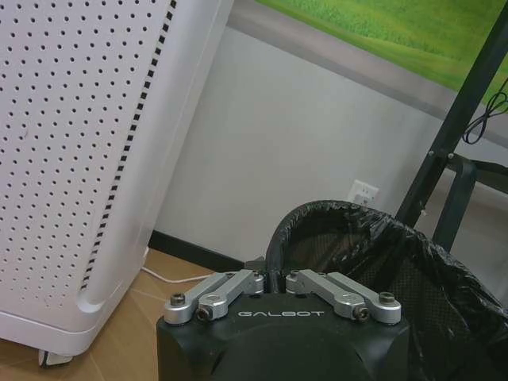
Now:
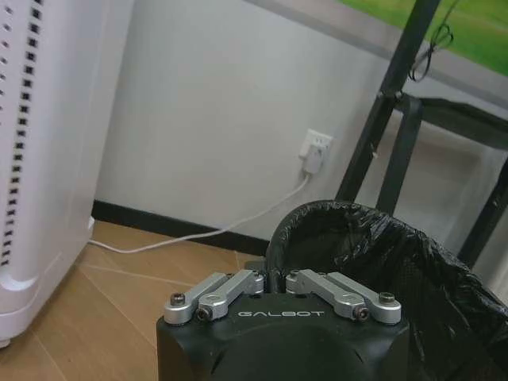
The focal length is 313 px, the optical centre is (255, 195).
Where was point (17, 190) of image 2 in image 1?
[104, 224]
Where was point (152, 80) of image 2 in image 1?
[214, 125]
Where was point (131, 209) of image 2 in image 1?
[179, 240]
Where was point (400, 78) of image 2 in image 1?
[453, 138]
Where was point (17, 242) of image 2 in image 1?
[96, 268]
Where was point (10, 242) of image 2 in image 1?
[91, 268]
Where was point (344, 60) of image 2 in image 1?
[396, 117]
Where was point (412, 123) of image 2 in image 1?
[465, 183]
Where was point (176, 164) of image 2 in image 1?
[226, 202]
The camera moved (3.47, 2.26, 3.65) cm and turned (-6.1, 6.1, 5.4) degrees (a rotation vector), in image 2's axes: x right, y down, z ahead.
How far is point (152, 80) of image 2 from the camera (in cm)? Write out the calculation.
In image 1: (214, 125)
Lens distortion: small
Corrected for the turn = (214, 125) rotated by (6.1, -6.1, -5.4) degrees = (169, 93)
Disparity in x = 169 - 152 = 17 px
Pixels from centre = 169 - 255 = -86 px
Depth = (focal length * move right - pixels from centre * move ahead) / disparity = (313 * 3.47 - (-86) * 3.65) / 17 = (1086.11 - (-313.9)) / 17 = 1400.01 / 17 = 82.4 cm
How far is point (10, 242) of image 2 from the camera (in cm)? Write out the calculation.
In image 1: (91, 268)
Lens distortion: small
Corrected for the turn = (91, 268) rotated by (6.1, -6.1, -5.4) degrees = (57, 254)
Disparity in x = 57 - 10 = 47 px
Pixels from centre = 57 - 255 = -198 px
Depth = (focal length * move right - pixels from centre * move ahead) / disparity = (313 * 3.47 - (-198) * 3.65) / 47 = (1086.11 - (-722.7)) / 47 = 1808.81 / 47 = 38.5 cm
